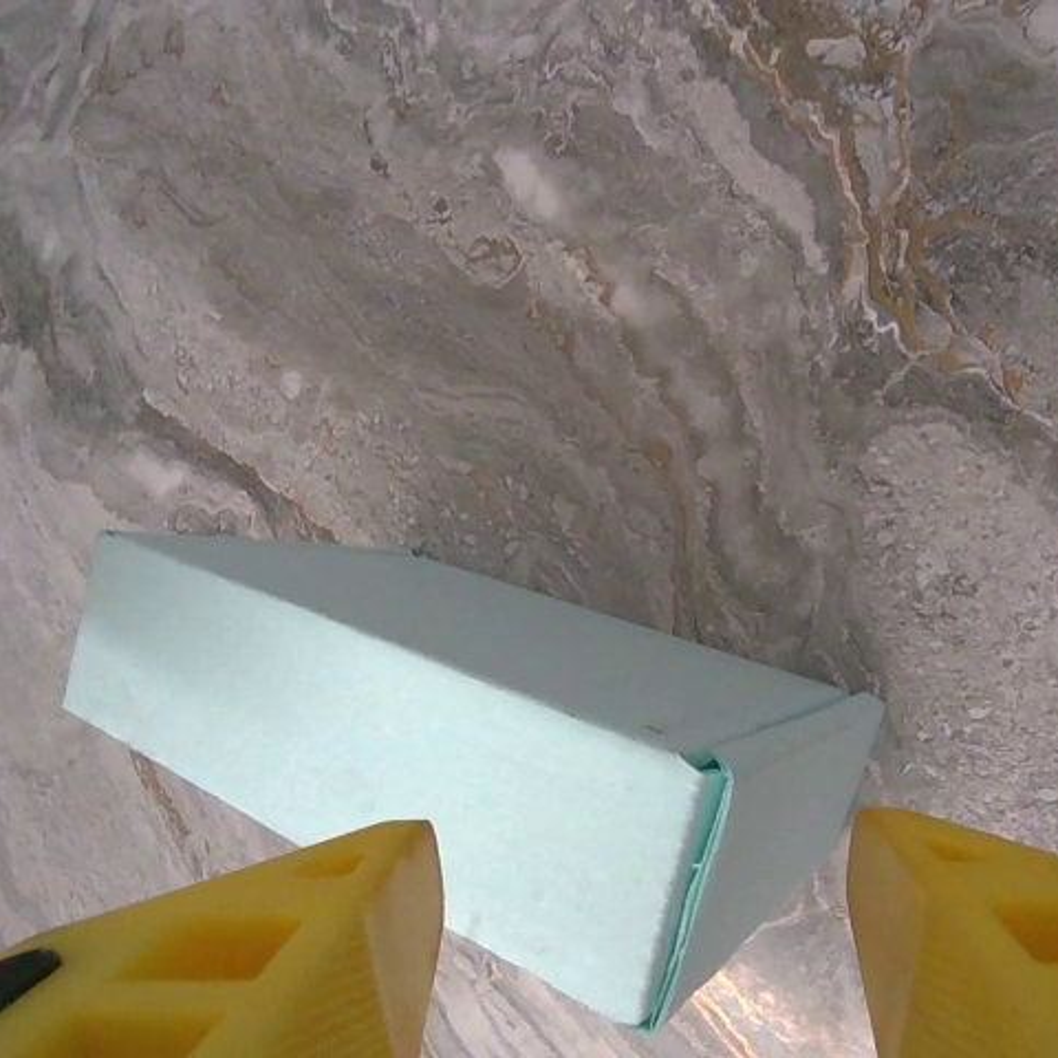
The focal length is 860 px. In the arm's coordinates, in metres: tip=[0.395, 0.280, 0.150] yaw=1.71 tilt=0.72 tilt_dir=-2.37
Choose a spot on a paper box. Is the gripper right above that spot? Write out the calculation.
Paper box: at (635, 787)
Where the gripper would land: (769, 792)
Gap right in the image ≈ -0.015 m
Gap up in the image ≈ 0.002 m
Image right, in the arm's axes = (cos(yaw), sin(yaw)) = (cos(1.71), sin(1.71)) = (-0.139, 0.990)
Image up, in the arm's axes = (-sin(yaw), cos(yaw)) = (-0.990, -0.139)
Move = gap right · image right + gap up · image up = -0.015 · (-0.139, 0.990) + 0.002 · (-0.990, -0.139) = (0.000, -0.015) m
Goal = tip + move = (0.395, 0.280) + (0.000, -0.015) = (0.395, 0.265) m
Distance to move = √(0.000² + (-0.015)²) = 0.015 m
Lined up (within 0.02 m)? 0.015 < 0.02, so yes
